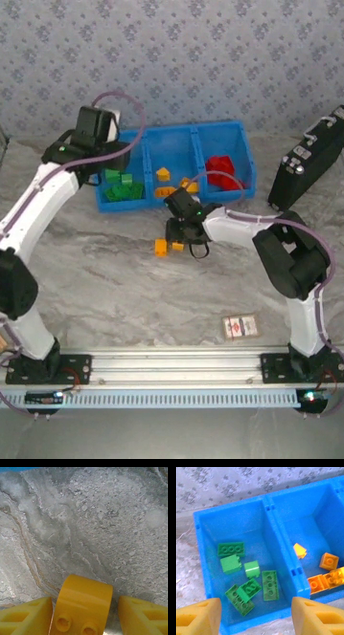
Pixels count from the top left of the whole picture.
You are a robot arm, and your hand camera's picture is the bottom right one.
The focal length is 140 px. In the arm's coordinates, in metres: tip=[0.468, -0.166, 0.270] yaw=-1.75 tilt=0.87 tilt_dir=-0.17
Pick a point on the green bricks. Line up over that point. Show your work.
Green bricks: pixel (231, 563)
Spot straight below the gripper: (257, 613)
Gap right in the image ~ -0.057 m
Gap up in the image ~ 0.103 m
Image right, in the arm's axes = (cos(yaw), sin(yaw)) = (cos(-1.75), sin(-1.75)) = (-0.178, -0.984)
Image up, in the arm's axes = (-sin(yaw), cos(yaw)) = (0.984, -0.178)
Move = gap right * image right + gap up * image up = -0.057 * (-0.178, -0.984) + 0.103 * (0.984, -0.178) = (0.111, 0.038) m
Goal = tip + move = (0.468, -0.166) + (0.111, 0.038) = (0.579, -0.128) m
Length of the move = sqrt(0.111**2 + 0.038**2) = 0.117 m
Already lined up (within 0.02 m)? 0.117 >= 0.02, so no
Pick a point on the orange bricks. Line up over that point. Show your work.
Orange bricks: pixel (329, 561)
Spot straight below the gripper: (257, 613)
Gap right in the image ~ 0.171 m
Gap up in the image ~ 0.112 m
Image right, in the arm's axes = (cos(yaw), sin(yaw)) = (cos(-1.75), sin(-1.75)) = (-0.178, -0.984)
Image up, in the arm's axes = (-sin(yaw), cos(yaw)) = (0.984, -0.178)
Move = gap right * image right + gap up * image up = 0.171 * (-0.178, -0.984) + 0.112 * (0.984, -0.178) = (0.080, -0.188) m
Goal = tip + move = (0.468, -0.166) + (0.080, -0.188) = (0.548, -0.354) m
Length of the move = sqrt(0.080**2 + (-0.188)**2) = 0.204 m
Already lined up (within 0.02 m)? 0.204 >= 0.02, so no
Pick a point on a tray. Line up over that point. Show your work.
Tray: pixel (234, 518)
Spot straight below the gripper: (257, 613)
Gap right in the image ~ -0.050 m
Gap up in the image ~ 0.196 m
Image right, in the arm's axes = (cos(yaw), sin(yaw)) = (cos(-1.75), sin(-1.75)) = (-0.178, -0.984)
Image up, in the arm's axes = (-sin(yaw), cos(yaw)) = (0.984, -0.178)
Move = gap right * image right + gap up * image up = -0.050 * (-0.178, -0.984) + 0.196 * (0.984, -0.178) = (0.202, 0.014) m
Goal = tip + move = (0.468, -0.166) + (0.202, 0.014) = (0.670, -0.152) m
Length of the move = sqrt(0.202**2 + 0.014**2) = 0.202 m
Already lined up (within 0.02 m)? 0.202 >= 0.02, so no
